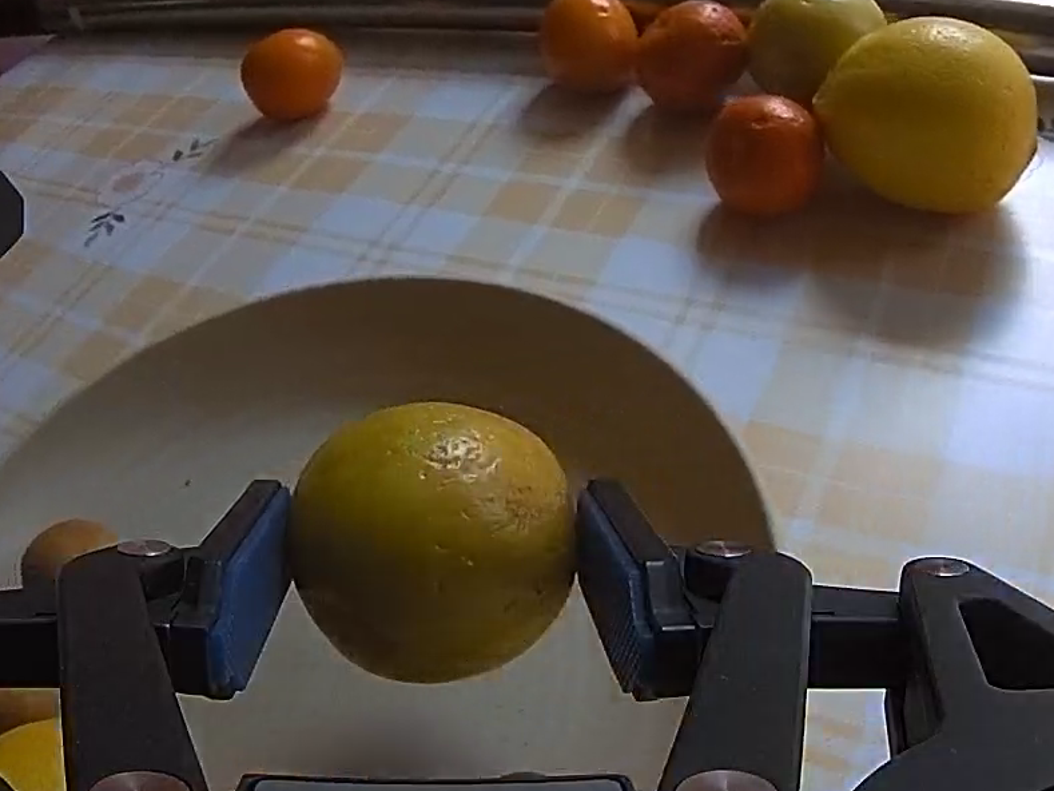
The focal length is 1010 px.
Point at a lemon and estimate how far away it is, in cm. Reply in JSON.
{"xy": [432, 520], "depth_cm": 12.8}
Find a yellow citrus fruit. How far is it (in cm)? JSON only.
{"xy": [803, 26], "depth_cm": 28.9}
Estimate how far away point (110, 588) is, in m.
0.092
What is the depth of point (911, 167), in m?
0.246
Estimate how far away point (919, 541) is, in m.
0.192
